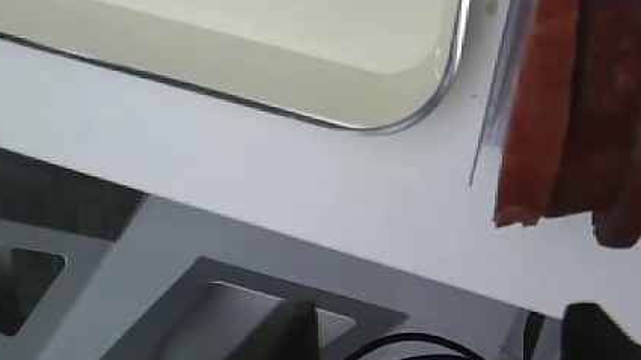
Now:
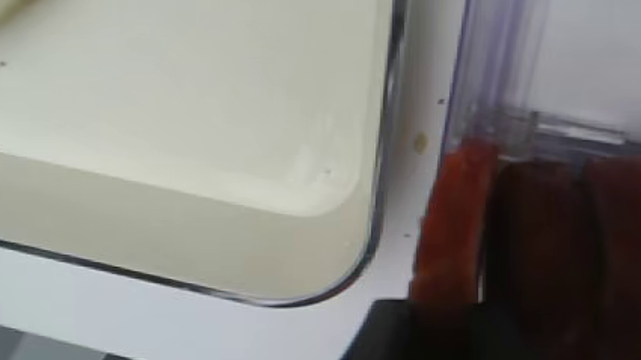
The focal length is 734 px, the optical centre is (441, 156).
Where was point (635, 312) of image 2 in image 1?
out of view
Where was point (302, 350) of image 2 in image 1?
[376, 205]
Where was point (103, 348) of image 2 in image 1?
[204, 203]
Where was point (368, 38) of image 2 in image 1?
out of view
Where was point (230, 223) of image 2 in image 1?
[329, 74]
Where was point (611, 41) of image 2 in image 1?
out of view
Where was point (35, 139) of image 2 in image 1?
[173, 1]
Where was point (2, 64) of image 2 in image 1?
out of view
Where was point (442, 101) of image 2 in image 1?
out of view
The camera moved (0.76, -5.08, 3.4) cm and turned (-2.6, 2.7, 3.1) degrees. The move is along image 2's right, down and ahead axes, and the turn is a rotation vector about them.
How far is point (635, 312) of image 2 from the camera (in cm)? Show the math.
In image 1: out of view, so can't triangulate
Estimated depth ≈ 12.1 cm
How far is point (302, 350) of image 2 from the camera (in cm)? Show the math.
In image 1: (376, 205)
Lens distortion: small
With the camera's turn undone = (376, 205) rotated by (2.6, -2.7, -3.1) degrees = (343, 176)
Parallax in y = 176 - 350 = -174 px
Pixels from centre = 176 - 156 = 20 px
Depth = (focal length * move down - pixels from centre * move ahead) / parallax = (734 * (-5.08) - 20 * 3.4) / (-174) = (-3728.72 - 68) / (-174) = -3796.72 / (-174) = 21.8 cm
